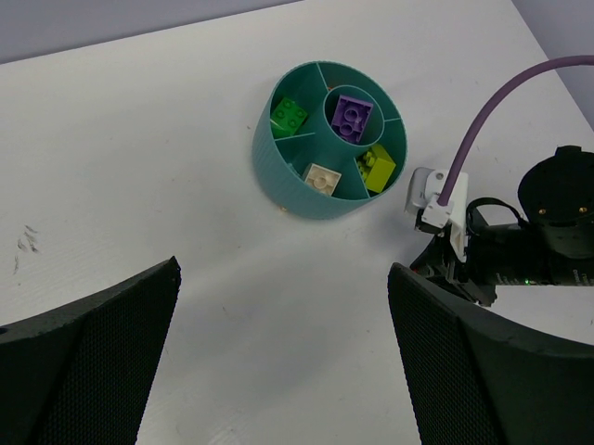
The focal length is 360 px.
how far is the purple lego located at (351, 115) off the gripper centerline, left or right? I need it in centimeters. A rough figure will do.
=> right 6
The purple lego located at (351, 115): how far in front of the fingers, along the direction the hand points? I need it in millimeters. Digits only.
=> 214
